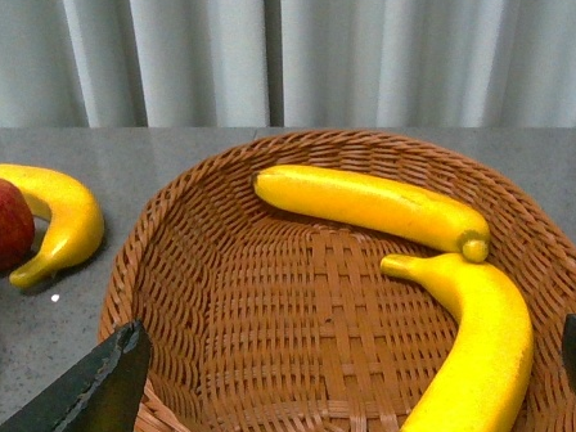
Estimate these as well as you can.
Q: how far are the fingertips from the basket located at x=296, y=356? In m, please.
0.201 m from the fingertips.

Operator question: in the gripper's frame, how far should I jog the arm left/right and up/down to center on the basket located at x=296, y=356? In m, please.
It's 0.010 m left and 0.146 m down in the gripper's frame.

